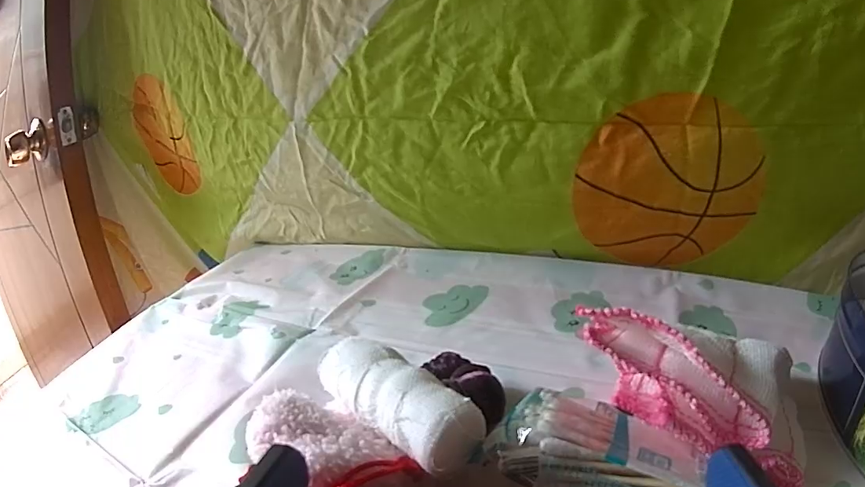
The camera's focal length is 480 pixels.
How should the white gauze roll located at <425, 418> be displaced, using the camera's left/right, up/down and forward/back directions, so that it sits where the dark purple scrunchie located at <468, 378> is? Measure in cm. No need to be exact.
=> right 1 cm / up 1 cm / forward 5 cm
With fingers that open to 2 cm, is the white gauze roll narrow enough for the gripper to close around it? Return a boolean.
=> false
